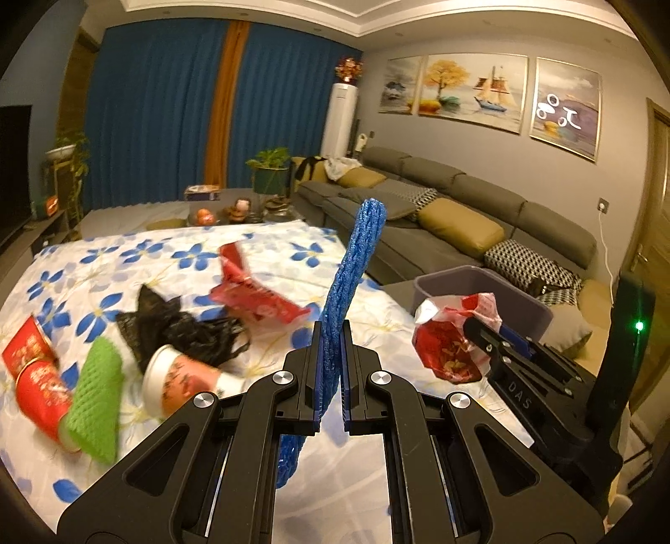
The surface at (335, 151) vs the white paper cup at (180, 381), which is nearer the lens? the white paper cup at (180, 381)
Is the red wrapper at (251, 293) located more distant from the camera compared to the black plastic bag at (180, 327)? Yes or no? yes
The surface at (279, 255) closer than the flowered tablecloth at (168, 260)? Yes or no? no
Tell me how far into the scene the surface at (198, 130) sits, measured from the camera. 233.7 centimetres
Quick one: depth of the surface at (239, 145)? 269.2 centimetres
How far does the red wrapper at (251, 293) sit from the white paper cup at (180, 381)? 14.1 centimetres
